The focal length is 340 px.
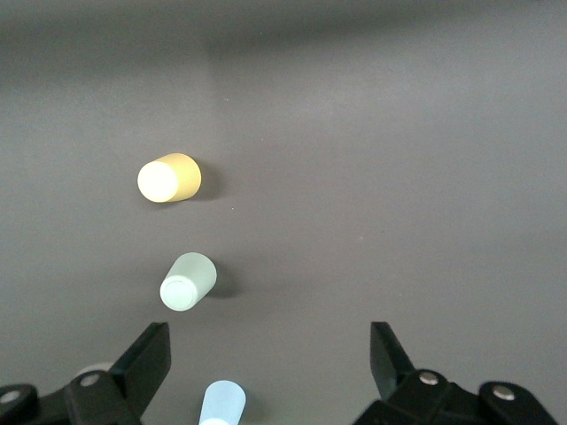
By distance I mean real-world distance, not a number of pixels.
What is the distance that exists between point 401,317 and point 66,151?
62.6 cm

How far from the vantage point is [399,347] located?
12.4 centimetres

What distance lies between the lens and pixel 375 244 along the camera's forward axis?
573 mm

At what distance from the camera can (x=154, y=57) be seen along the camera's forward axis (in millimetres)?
518

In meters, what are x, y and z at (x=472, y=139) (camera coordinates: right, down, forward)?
(0.295, -0.118, 0.538)

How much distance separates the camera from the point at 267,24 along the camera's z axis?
50.8 cm

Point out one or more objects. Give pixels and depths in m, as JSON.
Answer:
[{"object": "blue cup", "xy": [221, 403], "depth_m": 0.579}]

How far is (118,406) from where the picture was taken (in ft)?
0.295

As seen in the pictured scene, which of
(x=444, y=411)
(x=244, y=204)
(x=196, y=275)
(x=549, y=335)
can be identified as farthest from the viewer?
(x=549, y=335)

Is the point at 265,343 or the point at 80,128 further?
the point at 265,343

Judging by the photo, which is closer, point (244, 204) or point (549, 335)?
point (244, 204)

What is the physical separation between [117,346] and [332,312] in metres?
0.391

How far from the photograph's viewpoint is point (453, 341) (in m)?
0.607

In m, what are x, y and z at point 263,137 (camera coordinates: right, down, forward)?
(-0.035, -0.120, 0.540)

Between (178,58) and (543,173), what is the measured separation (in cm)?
60.4

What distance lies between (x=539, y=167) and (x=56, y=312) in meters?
0.853

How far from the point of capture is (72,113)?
535 millimetres

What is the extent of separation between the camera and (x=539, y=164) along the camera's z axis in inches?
21.46
